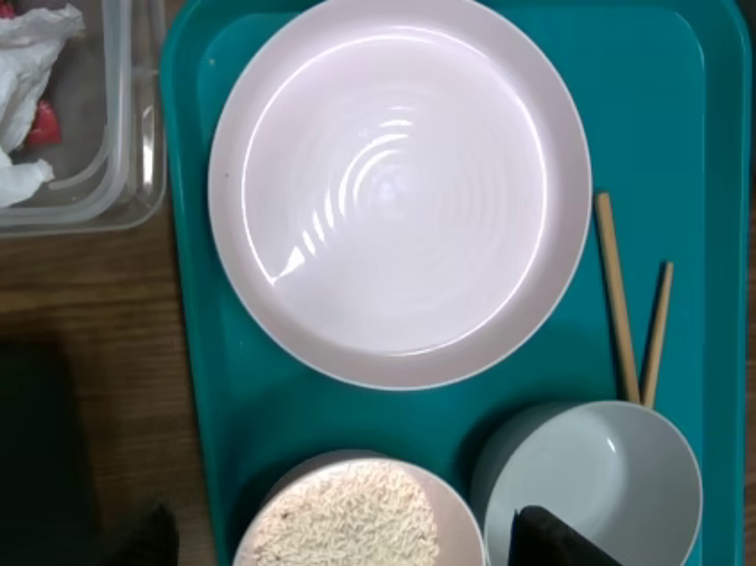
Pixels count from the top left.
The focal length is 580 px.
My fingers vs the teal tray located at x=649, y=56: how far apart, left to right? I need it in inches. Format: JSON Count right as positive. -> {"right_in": 6.4}
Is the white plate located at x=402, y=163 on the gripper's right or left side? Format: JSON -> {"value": "right"}
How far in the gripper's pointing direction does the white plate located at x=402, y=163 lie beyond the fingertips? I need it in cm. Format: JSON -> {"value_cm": 22.1}
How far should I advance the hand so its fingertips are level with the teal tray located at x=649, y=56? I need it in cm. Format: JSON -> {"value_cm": 27.3}
